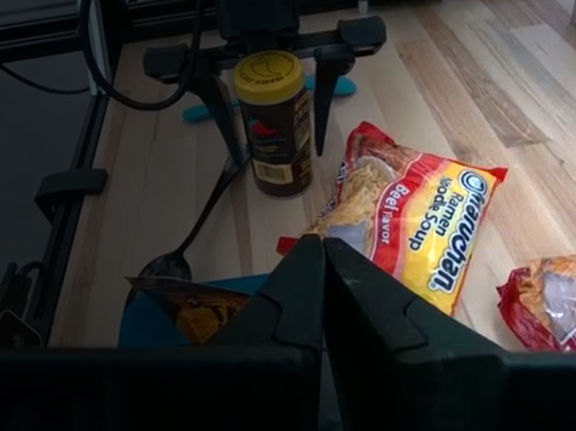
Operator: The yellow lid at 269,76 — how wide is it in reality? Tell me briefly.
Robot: 1.9 inches or so.
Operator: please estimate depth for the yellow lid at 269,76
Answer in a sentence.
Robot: It's roughly 12.3 inches from the lens.
